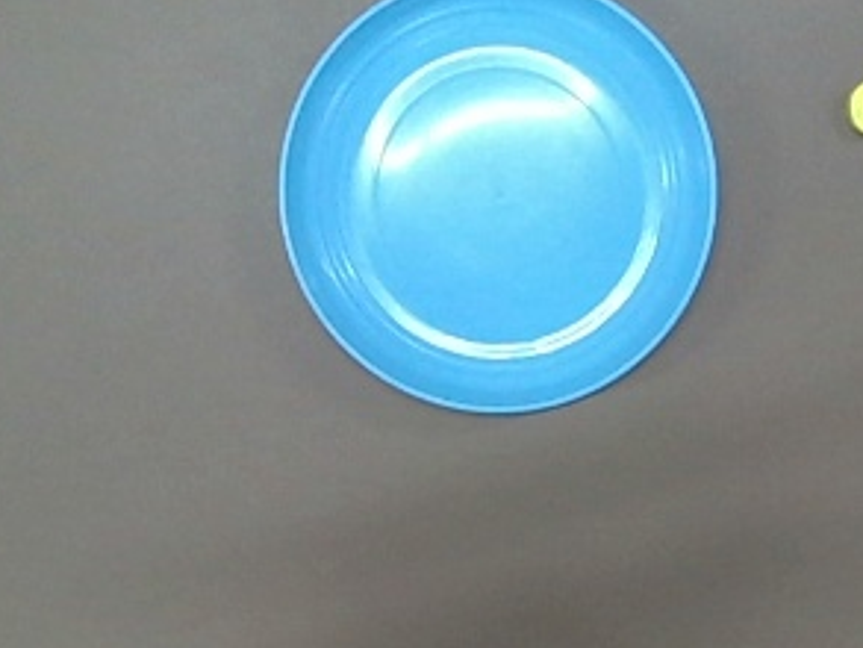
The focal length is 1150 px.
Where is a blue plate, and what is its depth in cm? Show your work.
Position in the image: (496, 151)
Edges: (281, 189), (714, 189)
Size in the image = 714 - 281 = 433 px
True size ≈ 19.6 cm
Depth = focal length × true size / size in the image = 1150 × 19.6 / 433 = 52.1 cm
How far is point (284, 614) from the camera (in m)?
0.57
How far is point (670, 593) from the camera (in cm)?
57.5
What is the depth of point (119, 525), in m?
0.56
